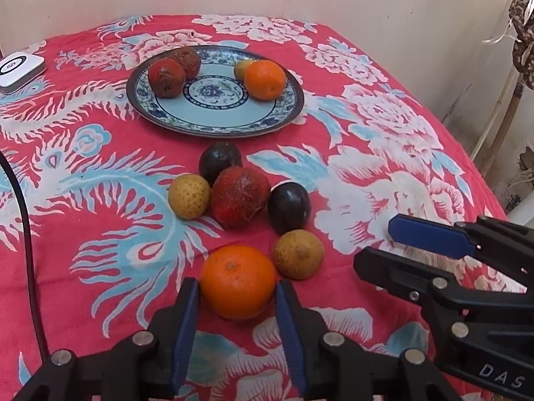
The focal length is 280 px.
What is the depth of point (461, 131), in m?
0.774
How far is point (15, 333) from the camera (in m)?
0.103
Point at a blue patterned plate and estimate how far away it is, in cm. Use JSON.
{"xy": [282, 113], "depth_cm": 20.7}
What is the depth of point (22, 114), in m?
0.183
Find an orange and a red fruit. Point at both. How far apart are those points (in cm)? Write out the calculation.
Orange: pixel (238, 282), depth ≈ 11.0 cm
Red fruit: pixel (240, 195), depth ≈ 13.4 cm
Difference across the image ≈ 3.7 cm
Depth difference = 13.4 − 11.0 = 2.4 cm
Straight-line distance = √(difference across the image² + depth difference²) = √(3.7² + 2.4²) = 4.4 cm
